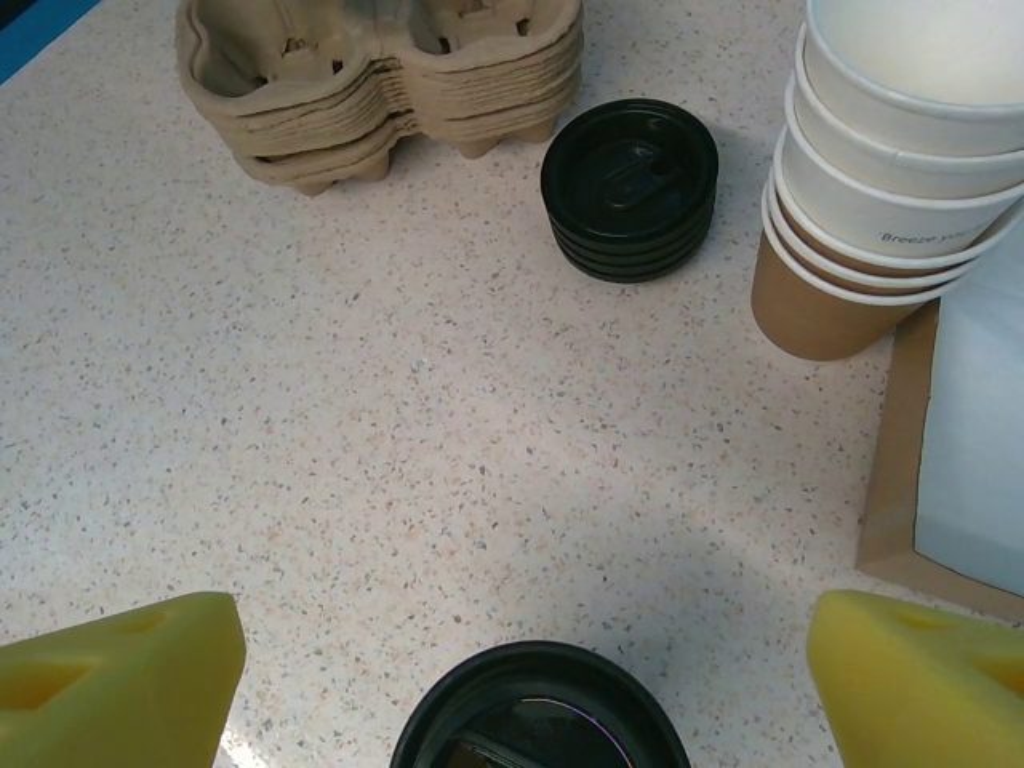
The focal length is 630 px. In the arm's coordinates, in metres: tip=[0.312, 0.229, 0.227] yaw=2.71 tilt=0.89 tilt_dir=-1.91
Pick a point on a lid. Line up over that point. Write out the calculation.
Lid: at (528, 704)
Going straight down, the gripper lands at: (562, 647)
Error right in the picture ≈ -0.009 m
Error up in the picture ≈ -0.015 m
Picture right, in the arm's axes = (cos(yaw), sin(yaw)) = (cos(2.71), sin(2.71)) = (-0.908, 0.418)
Picture up, in the arm's axes = (-sin(yaw), cos(yaw)) = (-0.418, -0.908)
Move = error right · picture right + error up · picture up = -0.009 · (-0.908, 0.418) + (-0.015) · (-0.418, -0.908) = (0.014, 0.010) m
Goal = tip + move = (0.312, 0.229) + (0.014, 0.010) = (0.326, 0.239) m
Distance to move = √(0.014² + 0.010²) = 0.017 m
Already lined up (within 0.02 m)? 0.017 < 0.02, so yes
